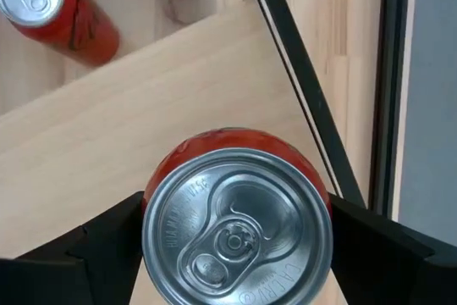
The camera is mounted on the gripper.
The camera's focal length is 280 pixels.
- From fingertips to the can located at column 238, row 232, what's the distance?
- Around 1.1 in to the can located at column 238, row 232.
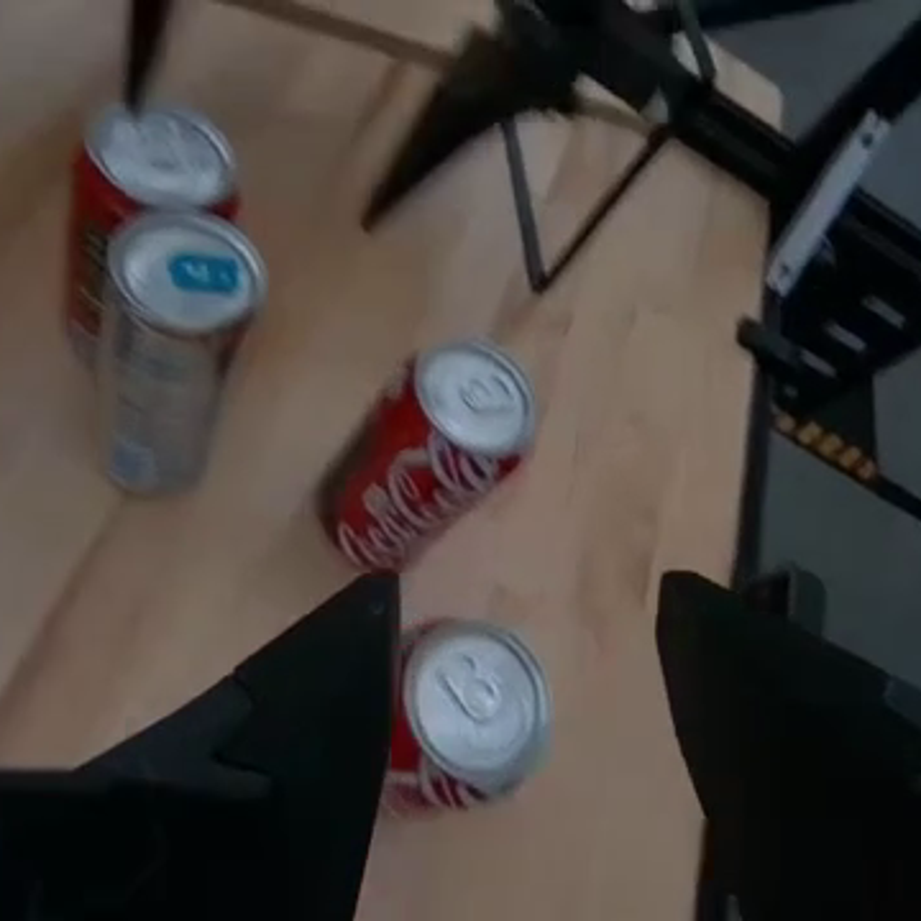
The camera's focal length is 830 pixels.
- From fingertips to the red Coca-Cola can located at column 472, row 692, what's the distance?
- Around 6.9 in to the red Coca-Cola can located at column 472, row 692.
